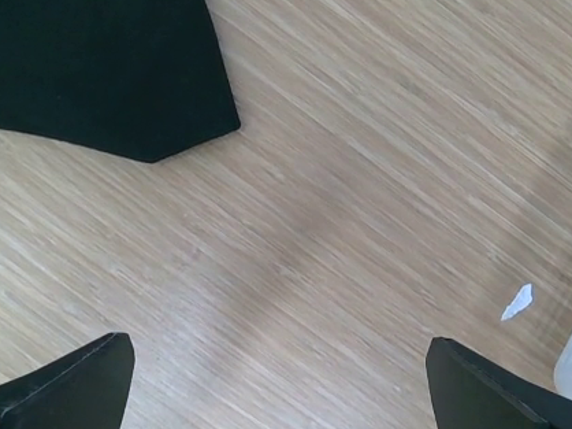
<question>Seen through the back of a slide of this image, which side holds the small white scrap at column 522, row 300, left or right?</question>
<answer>Left</answer>
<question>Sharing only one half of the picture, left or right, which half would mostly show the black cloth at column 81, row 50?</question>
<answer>Left</answer>
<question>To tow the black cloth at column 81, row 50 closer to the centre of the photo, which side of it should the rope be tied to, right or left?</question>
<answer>Right</answer>
